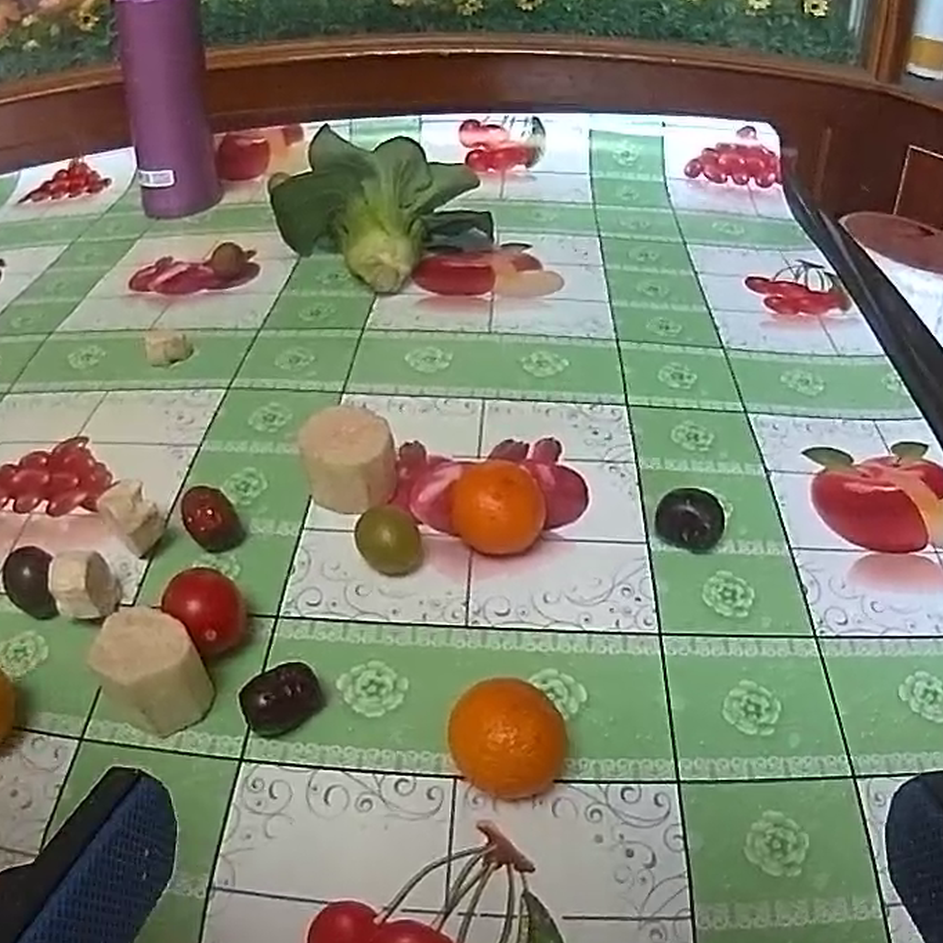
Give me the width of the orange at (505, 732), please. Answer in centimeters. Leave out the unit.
3.3
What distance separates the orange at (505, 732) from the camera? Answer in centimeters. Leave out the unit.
22.9
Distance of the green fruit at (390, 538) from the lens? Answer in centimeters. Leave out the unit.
30.1
